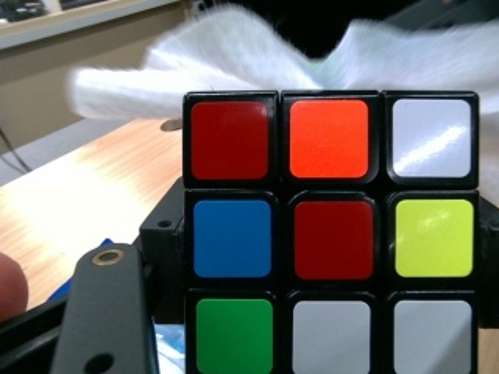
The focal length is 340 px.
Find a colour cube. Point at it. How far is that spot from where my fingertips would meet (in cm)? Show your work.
Where the fingertips would meet: at (309, 206), depth ≈ 11.2 cm
Colour cube: at (331, 175), depth ≈ 7.0 cm
Forward = object depth − fingertip depth = 7.0 − 11.2 = -4.2 cm
Right of the fingertips ≈ 0.1 cm
Down from the fingertips ≈ -0.9 cm
Total distance = √(forward² + right² + down²) = √((-4.2)² + 0.1² + (-0.9)²) = 4.3 cm
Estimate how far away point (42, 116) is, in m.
1.32
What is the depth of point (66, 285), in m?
0.22
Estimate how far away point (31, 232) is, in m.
0.32
